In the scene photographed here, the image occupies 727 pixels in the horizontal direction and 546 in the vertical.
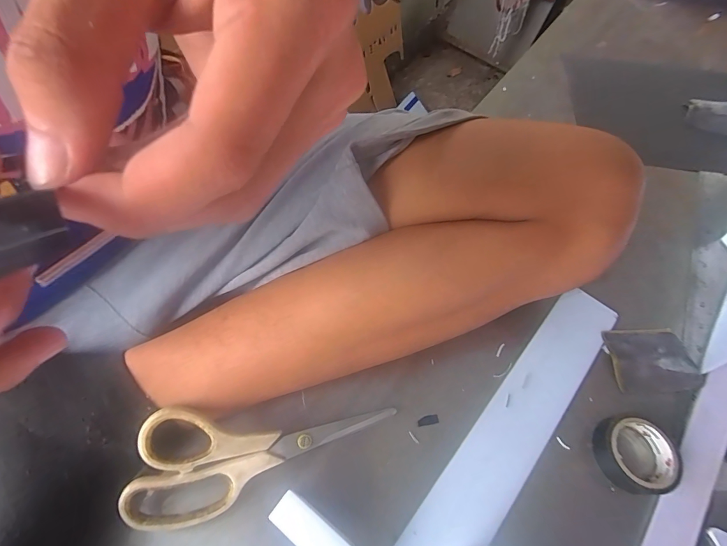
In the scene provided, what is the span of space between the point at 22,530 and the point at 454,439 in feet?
0.897

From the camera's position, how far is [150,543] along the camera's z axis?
25.0 centimetres

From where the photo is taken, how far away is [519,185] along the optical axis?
258 millimetres

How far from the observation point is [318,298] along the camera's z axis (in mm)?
265

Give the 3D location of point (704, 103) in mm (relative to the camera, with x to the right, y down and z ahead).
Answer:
(453, -225, 500)

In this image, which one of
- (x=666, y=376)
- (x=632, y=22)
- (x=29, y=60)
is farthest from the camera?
(x=632, y=22)

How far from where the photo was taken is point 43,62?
0.073 m

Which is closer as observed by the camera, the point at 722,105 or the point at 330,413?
the point at 330,413

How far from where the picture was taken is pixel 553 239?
0.253 m

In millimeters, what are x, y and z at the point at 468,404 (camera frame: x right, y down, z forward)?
(85, 106, 305)

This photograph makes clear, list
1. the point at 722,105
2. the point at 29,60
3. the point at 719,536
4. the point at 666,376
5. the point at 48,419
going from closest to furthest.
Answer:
the point at 29,60, the point at 48,419, the point at 719,536, the point at 666,376, the point at 722,105

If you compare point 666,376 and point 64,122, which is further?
point 666,376

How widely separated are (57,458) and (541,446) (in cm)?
33.4

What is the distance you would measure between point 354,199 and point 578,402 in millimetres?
249

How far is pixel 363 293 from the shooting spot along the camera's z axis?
0.830ft

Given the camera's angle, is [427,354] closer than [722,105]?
Yes

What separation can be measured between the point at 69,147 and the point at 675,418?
0.417m

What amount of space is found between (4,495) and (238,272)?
0.189 m

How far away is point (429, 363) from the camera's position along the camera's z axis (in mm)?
322

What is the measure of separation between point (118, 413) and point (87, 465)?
3.2cm

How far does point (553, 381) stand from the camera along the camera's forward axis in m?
0.318

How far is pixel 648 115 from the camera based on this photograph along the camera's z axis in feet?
1.967

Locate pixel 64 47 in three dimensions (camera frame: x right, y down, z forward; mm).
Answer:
(-59, -44, 74)
